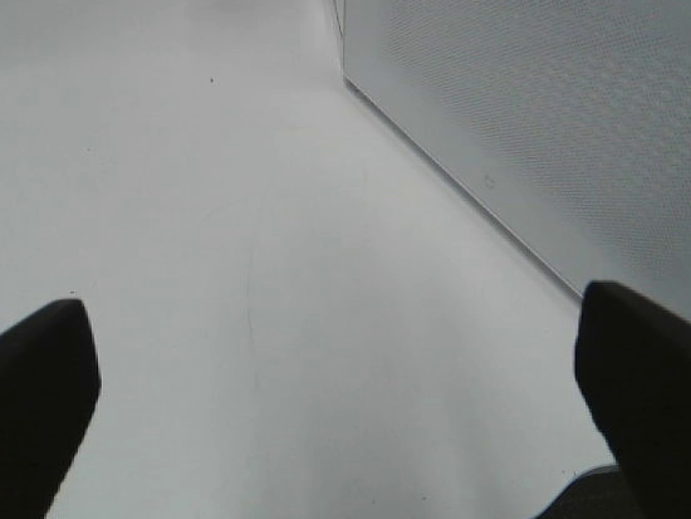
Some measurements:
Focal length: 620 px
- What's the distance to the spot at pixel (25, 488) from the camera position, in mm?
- It's 99 millimeters away.
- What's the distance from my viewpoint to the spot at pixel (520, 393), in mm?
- The spot at pixel (520, 393) sits about 375 millimeters away.
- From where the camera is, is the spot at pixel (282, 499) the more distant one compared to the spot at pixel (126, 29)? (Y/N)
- N
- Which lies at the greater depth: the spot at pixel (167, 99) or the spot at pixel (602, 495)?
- That's the spot at pixel (167, 99).
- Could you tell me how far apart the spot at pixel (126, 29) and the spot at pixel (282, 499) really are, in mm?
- Roughly 467 millimeters in a straight line.
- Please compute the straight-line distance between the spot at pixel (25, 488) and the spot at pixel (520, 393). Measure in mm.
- I get 319 millimeters.
